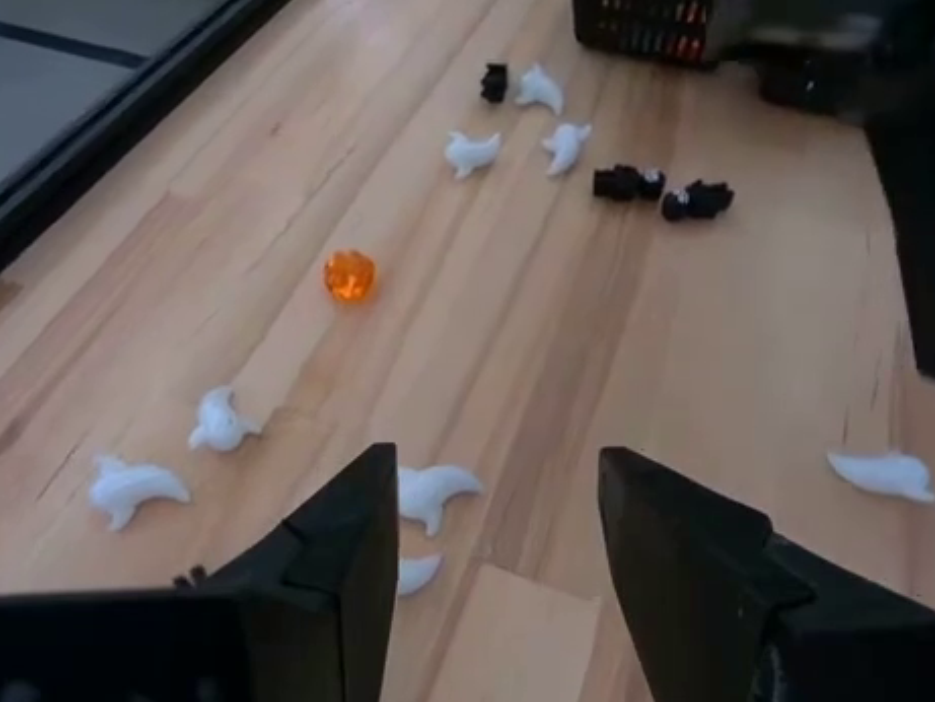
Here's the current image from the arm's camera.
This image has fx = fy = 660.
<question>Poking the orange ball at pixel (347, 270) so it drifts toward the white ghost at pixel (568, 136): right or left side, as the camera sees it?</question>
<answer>Left.</answer>
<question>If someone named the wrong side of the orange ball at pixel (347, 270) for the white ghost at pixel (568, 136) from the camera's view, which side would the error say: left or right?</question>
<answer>Left.</answer>
